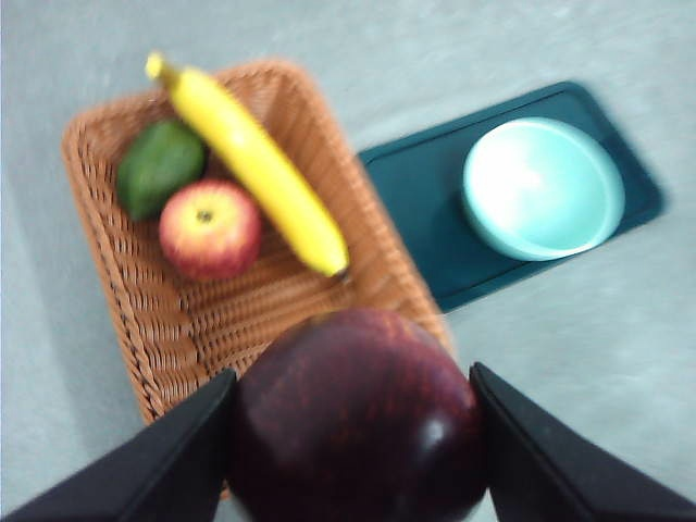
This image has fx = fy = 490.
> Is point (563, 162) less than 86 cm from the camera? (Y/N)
Y
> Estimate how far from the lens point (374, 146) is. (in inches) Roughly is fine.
approximately 18 in
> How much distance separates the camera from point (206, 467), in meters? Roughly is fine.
approximately 0.10 m
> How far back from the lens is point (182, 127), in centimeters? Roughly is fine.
approximately 37 cm
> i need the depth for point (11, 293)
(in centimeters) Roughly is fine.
approximately 38 cm
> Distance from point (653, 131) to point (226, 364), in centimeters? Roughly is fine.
approximately 46 cm
